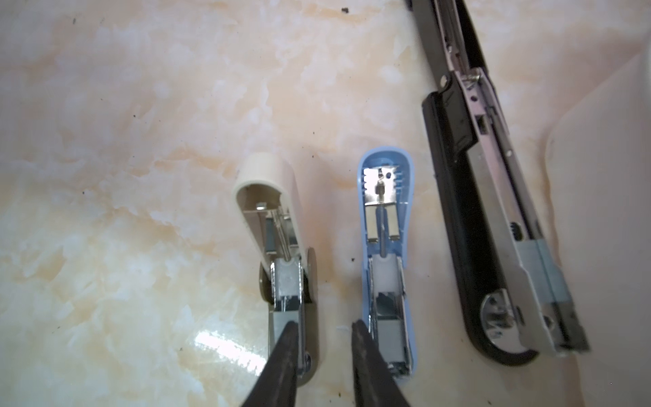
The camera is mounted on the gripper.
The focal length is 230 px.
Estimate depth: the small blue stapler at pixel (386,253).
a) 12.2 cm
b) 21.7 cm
a)
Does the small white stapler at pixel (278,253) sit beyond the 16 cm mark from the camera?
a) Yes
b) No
b)
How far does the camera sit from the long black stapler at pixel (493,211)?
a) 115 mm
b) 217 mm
a)
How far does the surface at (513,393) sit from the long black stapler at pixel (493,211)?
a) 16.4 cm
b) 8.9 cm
b)
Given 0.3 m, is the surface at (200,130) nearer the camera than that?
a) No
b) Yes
b)
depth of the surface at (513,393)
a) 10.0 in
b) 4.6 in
b)
